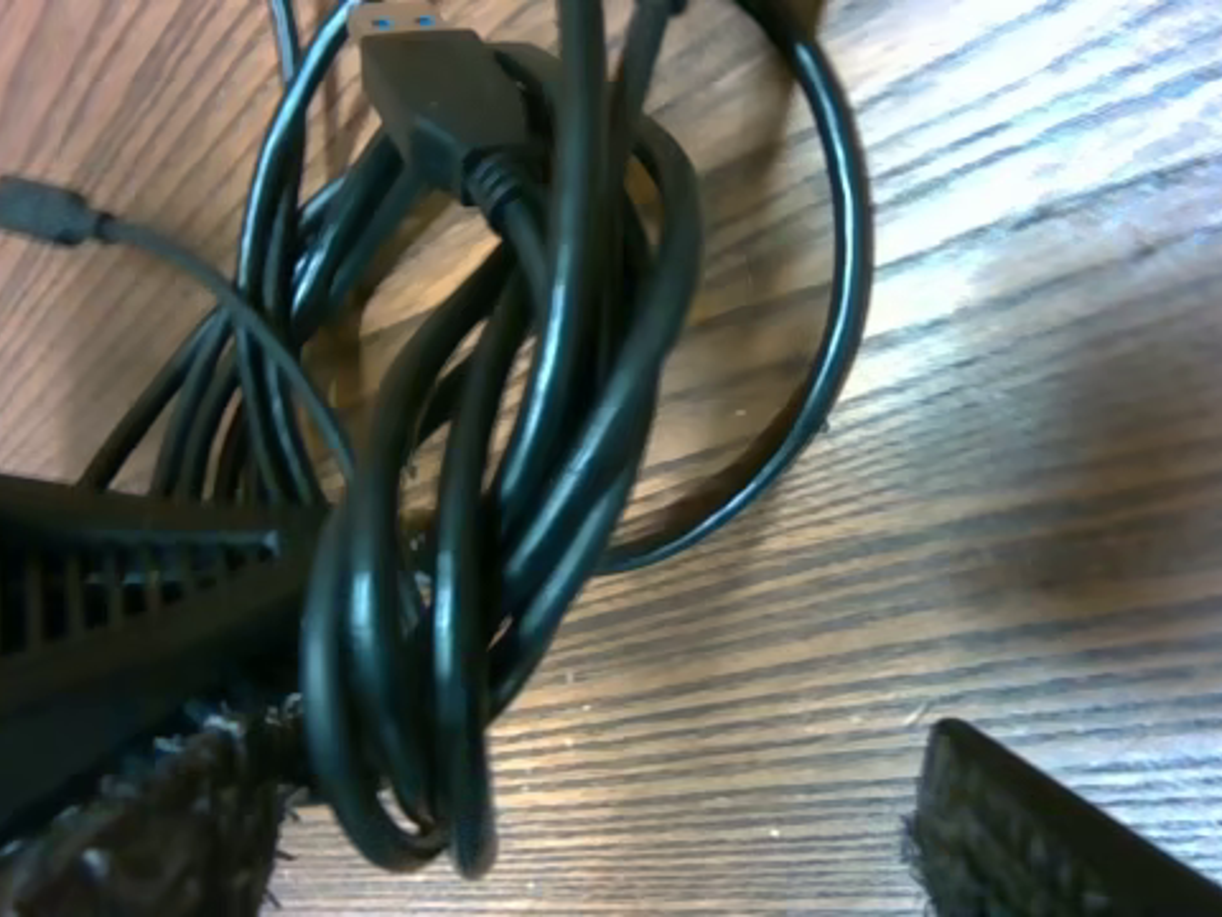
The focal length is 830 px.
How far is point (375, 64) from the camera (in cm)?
12.3
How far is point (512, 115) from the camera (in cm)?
11.1
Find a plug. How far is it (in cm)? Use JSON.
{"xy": [446, 98], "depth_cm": 11.4}
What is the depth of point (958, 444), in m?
0.117
